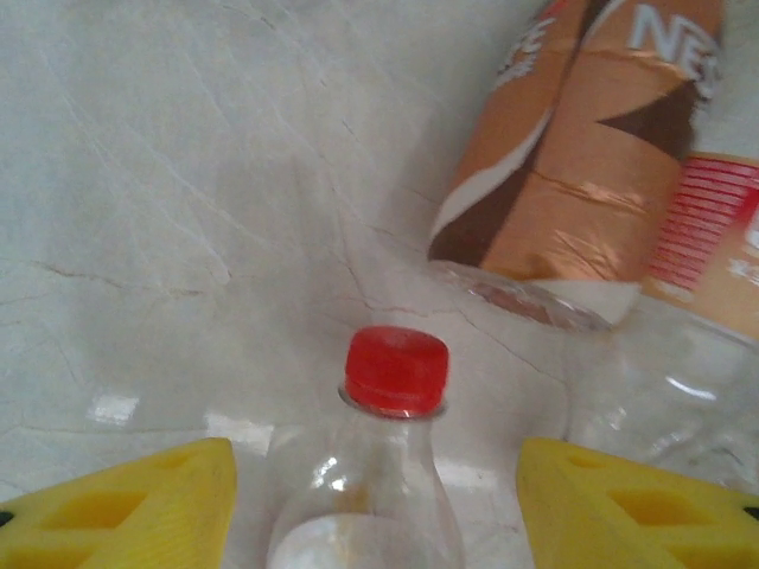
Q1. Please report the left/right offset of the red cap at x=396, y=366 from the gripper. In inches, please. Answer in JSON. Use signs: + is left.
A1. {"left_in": -0.2}

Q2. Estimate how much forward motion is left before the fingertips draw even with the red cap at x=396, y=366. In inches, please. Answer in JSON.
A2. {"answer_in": 1.4}

